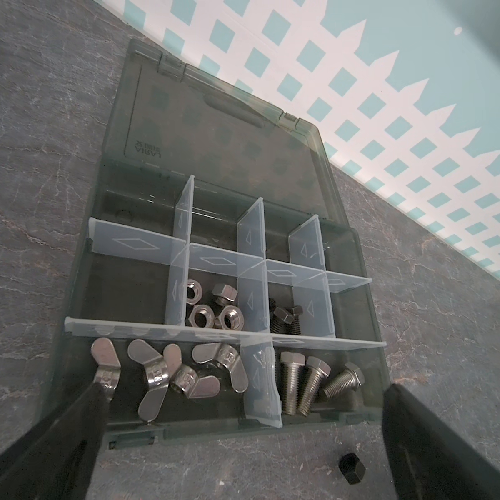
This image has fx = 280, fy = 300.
Do the jaws appear to the right of the dark-grey organizer box at pixel column 195, row 136? Return a boolean. Answer: True
From the camera's view, does the black nut at pixel column 353, row 469 sit to the right or to the left of the dark-grey organizer box at pixel column 195, row 136? Answer: Right.
In the photo, compared with the dark-grey organizer box at pixel column 195, row 136, is the black nut at pixel column 353, row 469 down or up? Answer: Down.
